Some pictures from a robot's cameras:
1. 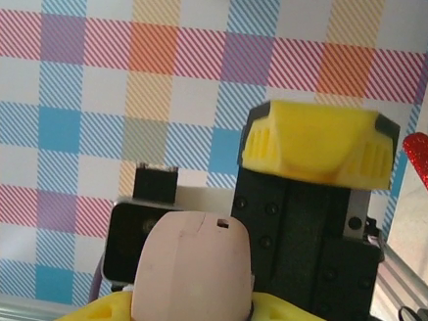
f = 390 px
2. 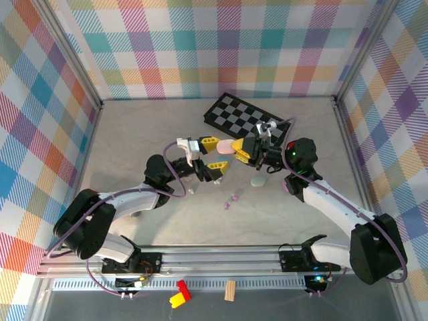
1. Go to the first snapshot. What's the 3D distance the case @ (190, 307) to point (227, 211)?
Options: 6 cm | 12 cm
12 cm
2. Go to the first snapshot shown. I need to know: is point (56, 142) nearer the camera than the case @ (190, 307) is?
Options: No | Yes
No
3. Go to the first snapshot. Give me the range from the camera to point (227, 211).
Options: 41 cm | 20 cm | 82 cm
20 cm
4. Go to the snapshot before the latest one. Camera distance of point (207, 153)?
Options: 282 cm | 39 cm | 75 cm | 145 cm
75 cm
